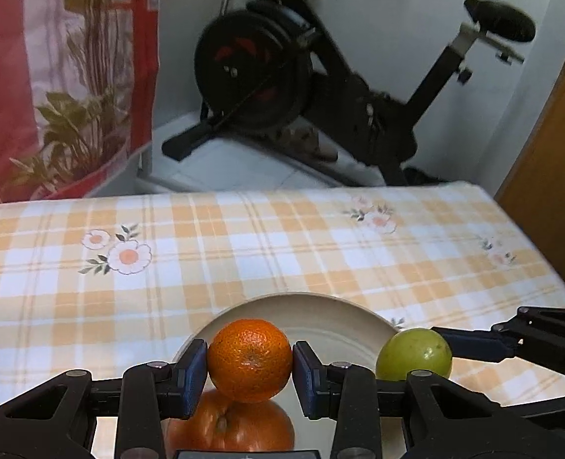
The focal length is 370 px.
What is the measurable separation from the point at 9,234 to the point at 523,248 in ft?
2.083

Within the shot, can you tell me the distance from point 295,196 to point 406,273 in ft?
0.491

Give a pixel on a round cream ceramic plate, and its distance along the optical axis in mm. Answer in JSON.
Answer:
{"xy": [334, 322], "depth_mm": 272}

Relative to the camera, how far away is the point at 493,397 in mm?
264

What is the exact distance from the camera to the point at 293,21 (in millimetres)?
1037

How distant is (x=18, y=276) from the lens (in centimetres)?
25.0

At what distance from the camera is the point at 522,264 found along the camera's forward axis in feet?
1.383

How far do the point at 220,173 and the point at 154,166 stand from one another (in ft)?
0.762

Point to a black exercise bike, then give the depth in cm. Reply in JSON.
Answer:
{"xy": [305, 76], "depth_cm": 113.8}

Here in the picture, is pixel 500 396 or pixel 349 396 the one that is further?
pixel 500 396

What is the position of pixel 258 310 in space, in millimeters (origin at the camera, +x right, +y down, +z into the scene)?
(-17, 58, 258)

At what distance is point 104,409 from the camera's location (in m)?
0.085

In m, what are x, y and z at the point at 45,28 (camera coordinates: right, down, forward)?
(-0.386, -0.355, 0.458)

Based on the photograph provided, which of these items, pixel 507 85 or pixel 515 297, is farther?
pixel 507 85

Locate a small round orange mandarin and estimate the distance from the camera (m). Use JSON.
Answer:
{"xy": [249, 359], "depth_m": 0.135}

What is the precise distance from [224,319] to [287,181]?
1.102 meters

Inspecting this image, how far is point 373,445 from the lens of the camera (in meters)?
0.063

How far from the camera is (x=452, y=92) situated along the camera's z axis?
117.3 centimetres

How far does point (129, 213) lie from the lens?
1.106ft
